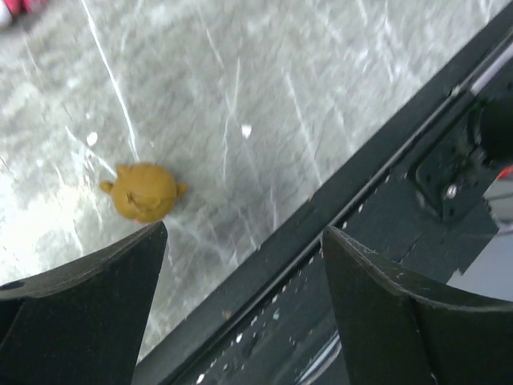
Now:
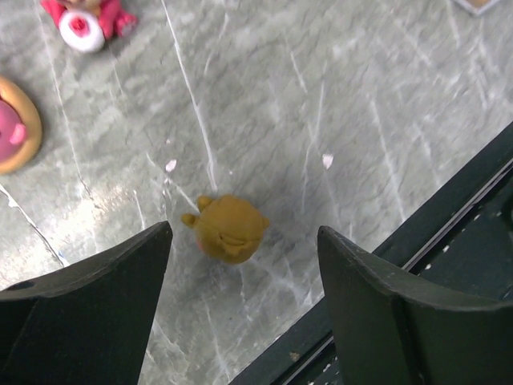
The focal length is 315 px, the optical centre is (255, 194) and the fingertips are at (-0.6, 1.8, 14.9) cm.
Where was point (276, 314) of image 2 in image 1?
[203, 275]
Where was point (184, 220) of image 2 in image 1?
[104, 188]
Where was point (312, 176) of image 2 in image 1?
[232, 145]
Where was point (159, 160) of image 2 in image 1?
[79, 133]
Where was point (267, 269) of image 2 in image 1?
[192, 233]
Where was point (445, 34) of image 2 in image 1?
[353, 13]
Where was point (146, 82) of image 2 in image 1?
[61, 58]
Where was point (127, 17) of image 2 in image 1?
out of view
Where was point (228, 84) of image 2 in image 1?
[146, 60]
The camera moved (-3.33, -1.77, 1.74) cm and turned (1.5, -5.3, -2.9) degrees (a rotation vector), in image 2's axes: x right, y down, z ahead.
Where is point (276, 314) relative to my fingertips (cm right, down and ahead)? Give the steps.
In image 1: (203, 275)
Lens distortion: small
Without the rotation = (203, 275) rotated by (-1.5, 5.3, 2.9) degrees = (228, 281)
Parallax in x = 228 - 276 = -48 px
Pixels from centre = 228 - 255 = -27 px
Depth = (focal length · move right - pixels from centre · move ahead) / parallax = (315 · (-3.33) - (-27) · 1.74) / (-48) = (-1048.95 - (-46.98)) / (-48) = -1001.97 / (-48) = 20.9 cm
Right of the camera = (x - centre x) · depth / focal length = (276 - 255) · 20.9 / 315 = 1.4 cm
Down from the camera = (y - centre y) · depth / focal length = (314 - 194) · 20.9 / 315 = 8.0 cm
From the fingertips = (right, down, depth) - fingertips = (1.4, 8.0, 20.9) - (-0.6, 1.8, 14.9) = (2.0, 6.2, 6.0) cm
Is that point where the fingertips would close? no
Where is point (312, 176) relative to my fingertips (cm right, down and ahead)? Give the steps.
In image 1: (232, 145)
Lens distortion: small
Without the rotation = (232, 145) rotated by (-1.5, 5.3, 2.9) degrees = (263, 153)
Parallax in x = 263 - 312 = -49 px
Pixels from centre = 263 - 255 = 8 px
Depth = (focal length · move right - pixels from centre · move ahead) / parallax = (315 · (-3.33) - 8 · 1.74) / (-49) = (-1048.95 - 13.92) / (-49) = -1062.87 / (-49) = 21.7 cm
Right of the camera = (x - centre x) · depth / focal length = (312 - 255) · 21.7 / 315 = 3.9 cm
Down from the camera = (y - centre y) · depth / focal length = (176 - 194) · 21.7 / 315 = -1.2 cm
From the fingertips = (right, down, depth) - fingertips = (3.9, -1.2, 21.7) - (-0.6, 1.8, 14.9) = (4.5, -3.0, 6.8) cm
Is that point where the fingertips would close? no
